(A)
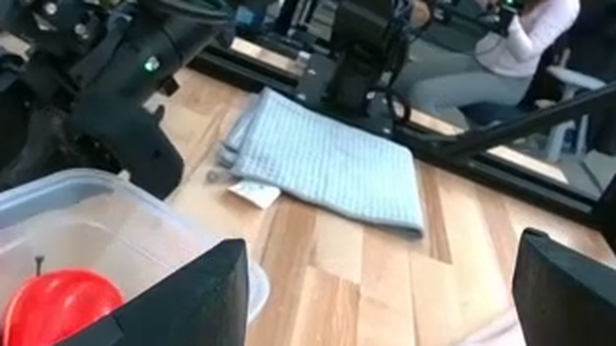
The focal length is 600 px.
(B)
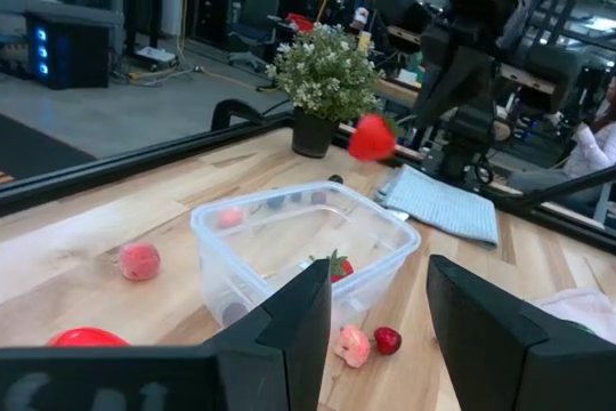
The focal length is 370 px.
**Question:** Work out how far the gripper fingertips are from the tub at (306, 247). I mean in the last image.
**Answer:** roughly 0.295 m

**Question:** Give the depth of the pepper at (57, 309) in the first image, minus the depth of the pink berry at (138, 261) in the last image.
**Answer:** -0.045 m

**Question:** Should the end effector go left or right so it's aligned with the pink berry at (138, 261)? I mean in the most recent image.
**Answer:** left

